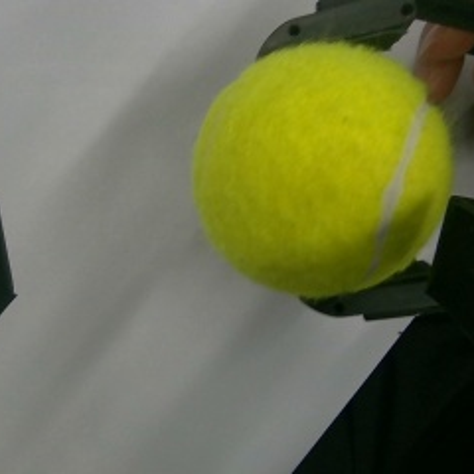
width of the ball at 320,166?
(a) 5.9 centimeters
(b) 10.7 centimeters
a

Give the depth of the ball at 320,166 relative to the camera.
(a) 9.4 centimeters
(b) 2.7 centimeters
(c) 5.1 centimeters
a

